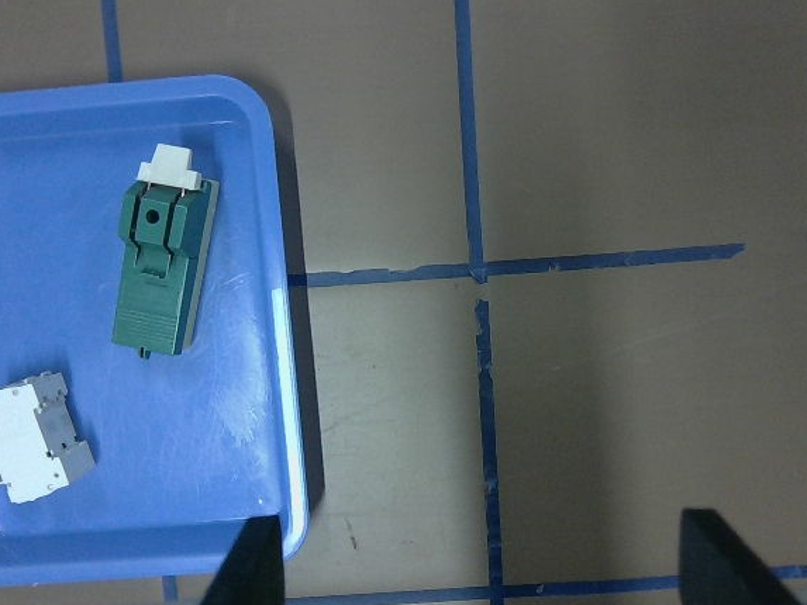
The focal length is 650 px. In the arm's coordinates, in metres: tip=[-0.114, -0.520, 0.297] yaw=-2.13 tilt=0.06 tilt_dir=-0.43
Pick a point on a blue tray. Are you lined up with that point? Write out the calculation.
Blue tray: at (190, 431)
Spot straight below the gripper: (449, 351)
Error right in the image ≈ -0.186 m
Error up in the image ≈ -0.054 m
Image right, in the arm's axes = (cos(yaw), sin(yaw)) = (cos(-2.13), sin(-2.13)) = (-0.531, -0.848)
Image up, in the arm's axes = (-sin(yaw), cos(yaw)) = (0.848, -0.531)
Move = error right * image right + error up * image up = -0.186 * (-0.531, -0.848) + (-0.054) * (0.848, -0.531) = (0.053, 0.186) m
New position = tip + move = (-0.114, -0.520) + (0.053, 0.186) = (-0.061, -0.334) m
Distance to move = sqrt(0.053^2 + 0.186^2) = 0.193 m
Lined up (within 0.02 m)? 0.193 >= 0.02, so no
